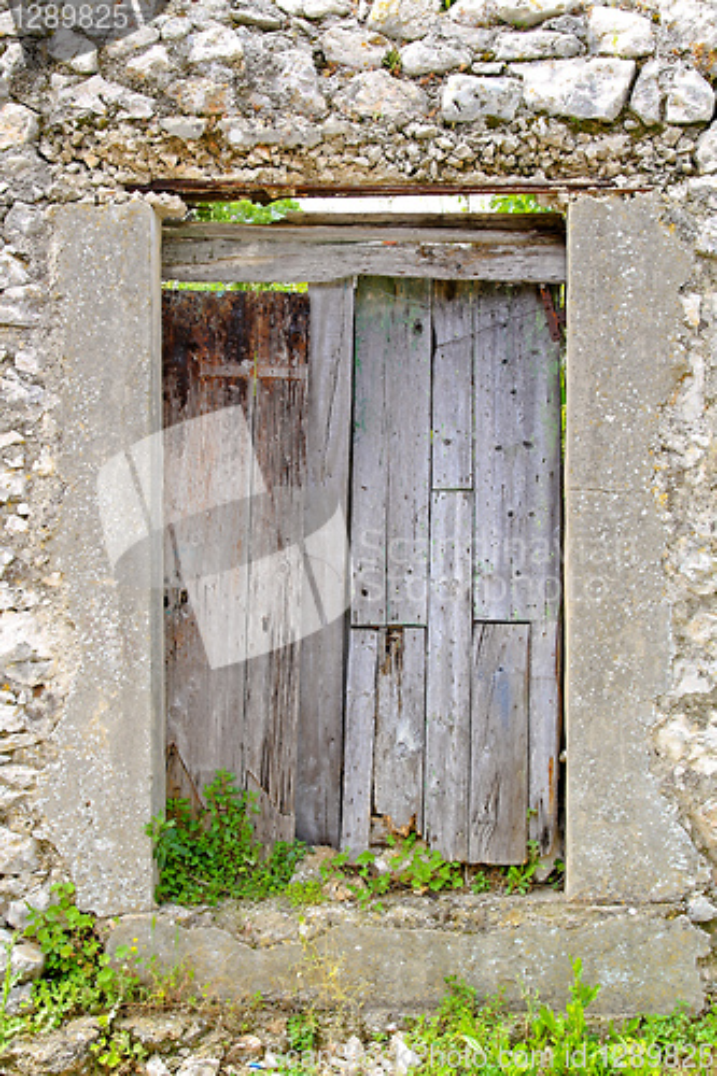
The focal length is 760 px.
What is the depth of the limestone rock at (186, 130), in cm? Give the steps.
Edge pixels: (159, 124), (206, 126)
Physical size ≈ 15.6 cm
Size in pixels = sqrt((206 - 159)^2 + (126 - 124)^2) = 47 px
Distance from the camera = focal length * physical size / size in pixels = 760 * 15.6 / 47 = 252.3 cm
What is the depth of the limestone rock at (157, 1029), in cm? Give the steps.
Edge pixels: (120, 1028), (205, 1024)
Physical size ≈ 27.1 cm
Size in pixels = sqrt((205 - 120)^2 + (1028 - 1024)^2) = 85 px
Distance from the camera = focal length * physical size / size in pixels = 760 * 27.1 / 85 = 242.3 cm
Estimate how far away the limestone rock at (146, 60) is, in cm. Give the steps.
Edge pixels: (126, 72), (168, 55)
Physical size ≈ 15.1 cm
Size in pixels = sqrt((168 - 126)^2 + (72 - 55)^2) = 45 px
Distance from the camera = focal length * physical size / size in pixels = 760 * 15.1 / 45 = 255.0 cm
